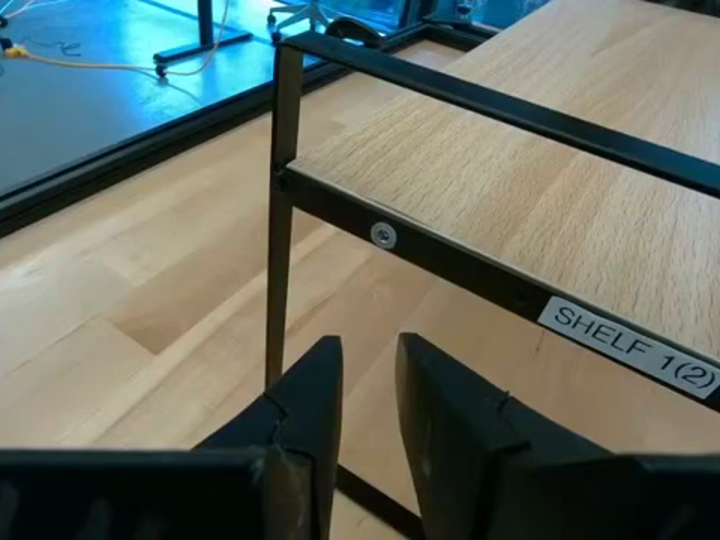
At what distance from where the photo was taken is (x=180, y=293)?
27.8cm

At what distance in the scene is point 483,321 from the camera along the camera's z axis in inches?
11.91

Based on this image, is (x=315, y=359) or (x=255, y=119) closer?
(x=315, y=359)

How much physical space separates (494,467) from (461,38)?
801 millimetres

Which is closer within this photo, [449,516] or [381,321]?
[449,516]

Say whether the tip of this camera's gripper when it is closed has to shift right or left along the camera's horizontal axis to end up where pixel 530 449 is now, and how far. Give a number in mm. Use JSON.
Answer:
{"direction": "right", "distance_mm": 18}

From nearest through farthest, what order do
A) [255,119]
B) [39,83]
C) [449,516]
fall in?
1. [449,516]
2. [255,119]
3. [39,83]

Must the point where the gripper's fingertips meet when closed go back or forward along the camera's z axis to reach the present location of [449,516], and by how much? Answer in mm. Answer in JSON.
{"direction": "back", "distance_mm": 38}

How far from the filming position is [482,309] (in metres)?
0.31

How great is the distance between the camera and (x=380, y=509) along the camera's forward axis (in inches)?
8.20

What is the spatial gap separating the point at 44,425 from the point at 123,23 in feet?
12.51

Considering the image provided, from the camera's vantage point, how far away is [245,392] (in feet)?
0.78

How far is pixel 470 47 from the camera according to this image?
29.51 inches

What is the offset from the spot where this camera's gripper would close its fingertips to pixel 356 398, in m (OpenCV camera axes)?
(-0.004, 0.045, 0.137)

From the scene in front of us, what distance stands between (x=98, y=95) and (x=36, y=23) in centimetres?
112.8

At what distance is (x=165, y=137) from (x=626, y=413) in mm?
374

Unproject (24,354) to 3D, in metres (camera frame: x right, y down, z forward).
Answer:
(-0.168, 0.043, 0.230)

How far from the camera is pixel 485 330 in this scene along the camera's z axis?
0.975 ft

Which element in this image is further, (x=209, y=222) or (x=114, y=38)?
(x=114, y=38)

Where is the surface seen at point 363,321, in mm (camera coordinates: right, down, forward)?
(2, 30, 287)

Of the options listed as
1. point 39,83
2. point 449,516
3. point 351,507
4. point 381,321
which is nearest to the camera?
point 449,516

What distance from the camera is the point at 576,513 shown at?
0.04 meters

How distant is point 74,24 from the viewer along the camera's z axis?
10.083ft

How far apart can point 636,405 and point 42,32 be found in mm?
3737

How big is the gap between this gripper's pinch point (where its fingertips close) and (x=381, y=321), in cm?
18.0

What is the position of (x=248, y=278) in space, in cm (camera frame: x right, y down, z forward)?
(-7.0, 0.5, 29.7)

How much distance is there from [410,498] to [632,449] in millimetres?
122
